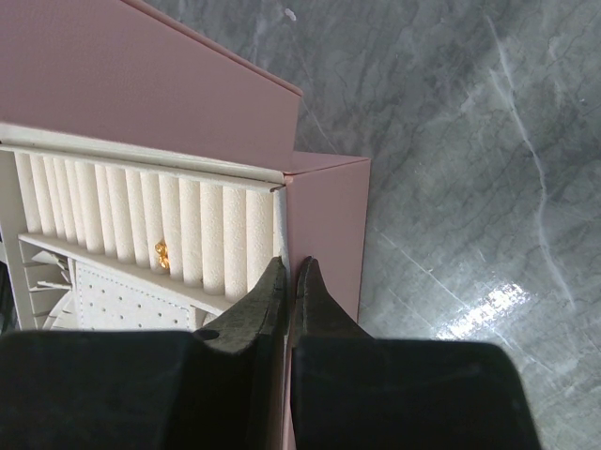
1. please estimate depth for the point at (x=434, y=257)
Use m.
Maybe 0.189 m.
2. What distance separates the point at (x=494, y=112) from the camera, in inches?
I'd say 6.3 in.
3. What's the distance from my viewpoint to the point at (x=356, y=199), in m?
Estimated at 0.182 m.
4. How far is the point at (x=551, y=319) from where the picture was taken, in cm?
The point at (x=551, y=319) sits about 16.8 cm away.
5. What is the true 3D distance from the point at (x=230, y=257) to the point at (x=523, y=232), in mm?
I'd say 140 mm.
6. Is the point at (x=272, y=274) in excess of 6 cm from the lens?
yes
